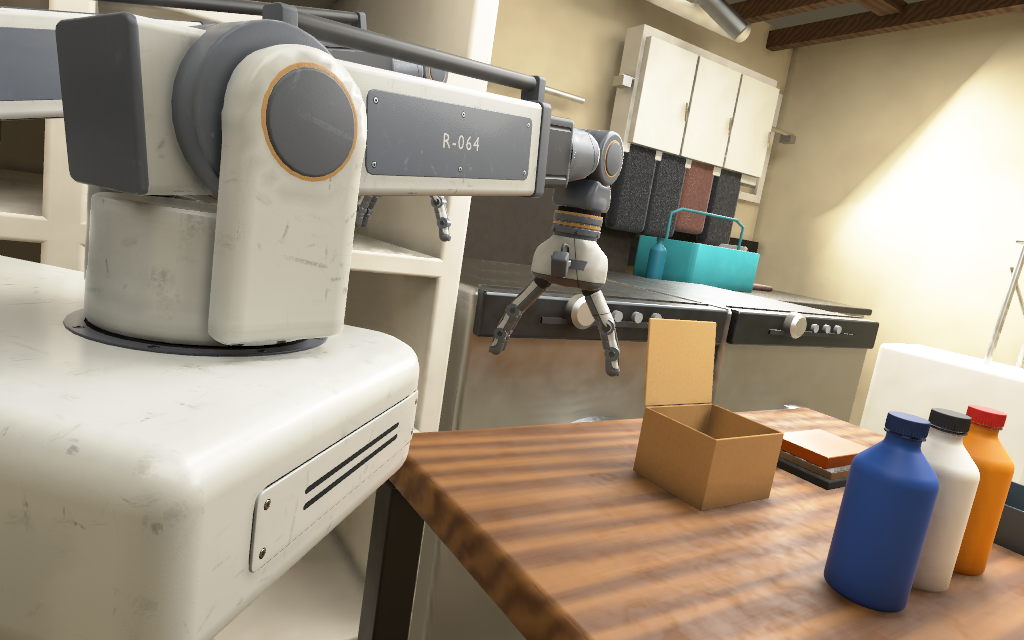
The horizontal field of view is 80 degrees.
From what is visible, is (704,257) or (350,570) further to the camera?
(704,257)

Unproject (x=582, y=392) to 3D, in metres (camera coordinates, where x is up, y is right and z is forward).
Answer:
(-0.161, 0.157, 1.364)

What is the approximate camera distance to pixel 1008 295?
9.200 feet

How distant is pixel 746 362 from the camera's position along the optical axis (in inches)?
65.46

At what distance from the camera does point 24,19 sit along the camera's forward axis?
50.3 centimetres

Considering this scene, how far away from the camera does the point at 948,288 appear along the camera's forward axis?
11.194ft

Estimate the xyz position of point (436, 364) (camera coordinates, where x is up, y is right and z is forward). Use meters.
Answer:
(-0.084, -0.143, 1.162)

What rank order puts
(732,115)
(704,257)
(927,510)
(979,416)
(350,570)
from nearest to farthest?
(927,510)
(979,416)
(350,570)
(704,257)
(732,115)

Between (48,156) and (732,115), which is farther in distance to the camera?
(732,115)

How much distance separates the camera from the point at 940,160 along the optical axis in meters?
3.472

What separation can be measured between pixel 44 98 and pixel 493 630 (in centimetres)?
128.0

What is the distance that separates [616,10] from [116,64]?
11.776 ft

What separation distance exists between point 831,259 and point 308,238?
425.2 centimetres

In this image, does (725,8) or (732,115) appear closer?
(725,8)

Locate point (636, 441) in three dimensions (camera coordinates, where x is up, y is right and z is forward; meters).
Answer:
(-0.208, 0.213, 1.049)

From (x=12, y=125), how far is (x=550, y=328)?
1.966 meters

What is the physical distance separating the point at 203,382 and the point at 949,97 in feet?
14.078

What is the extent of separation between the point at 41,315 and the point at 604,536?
56.9 centimetres

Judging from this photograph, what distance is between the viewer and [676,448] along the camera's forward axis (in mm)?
845

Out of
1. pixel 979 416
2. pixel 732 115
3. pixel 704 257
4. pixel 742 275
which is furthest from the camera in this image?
pixel 732 115

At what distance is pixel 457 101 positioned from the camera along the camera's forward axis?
475 mm

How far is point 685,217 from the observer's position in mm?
3701

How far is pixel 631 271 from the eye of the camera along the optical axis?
12.800 ft
